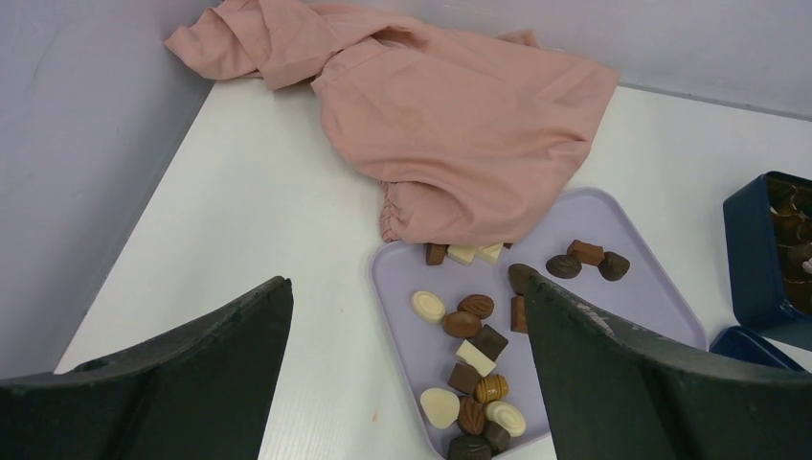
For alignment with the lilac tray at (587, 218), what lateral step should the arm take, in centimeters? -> 20.8 centimeters right
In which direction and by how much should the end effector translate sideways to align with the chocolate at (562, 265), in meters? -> 0.161 meters right
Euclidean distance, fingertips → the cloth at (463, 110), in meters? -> 0.375 meters
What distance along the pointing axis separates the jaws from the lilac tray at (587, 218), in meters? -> 0.238 meters
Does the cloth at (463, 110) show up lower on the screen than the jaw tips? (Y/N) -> N
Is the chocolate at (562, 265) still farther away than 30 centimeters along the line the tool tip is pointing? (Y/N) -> N
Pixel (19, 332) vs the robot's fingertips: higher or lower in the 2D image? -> lower
